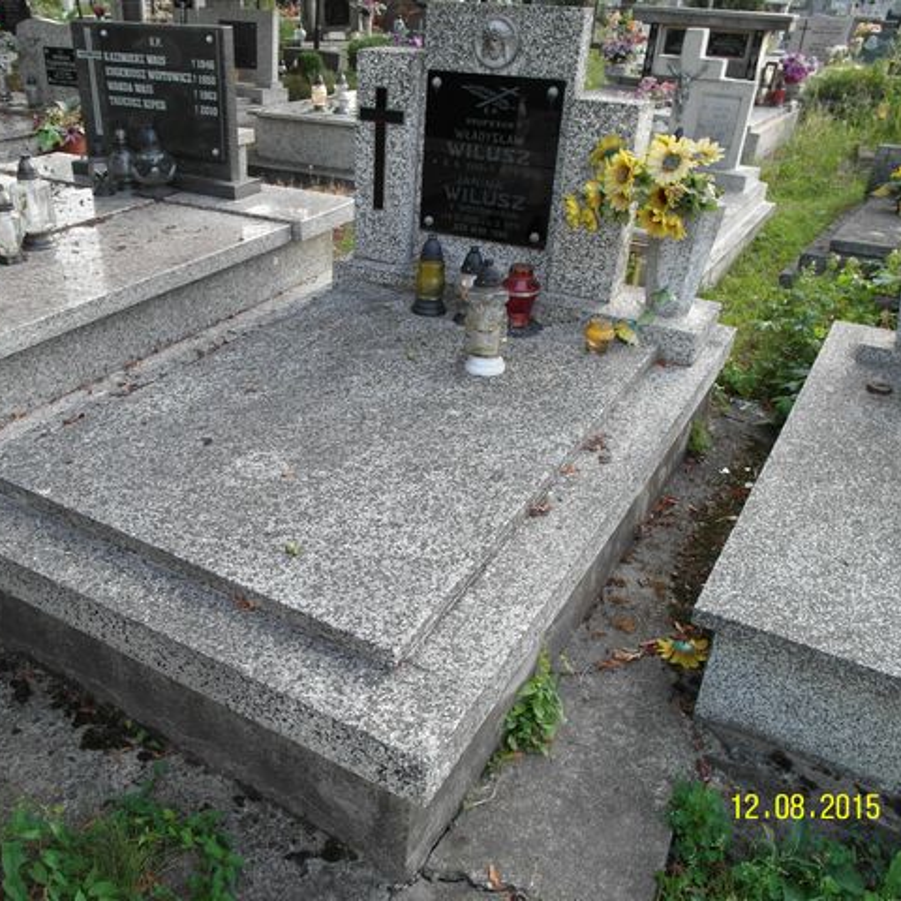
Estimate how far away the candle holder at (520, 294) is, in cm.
270.3
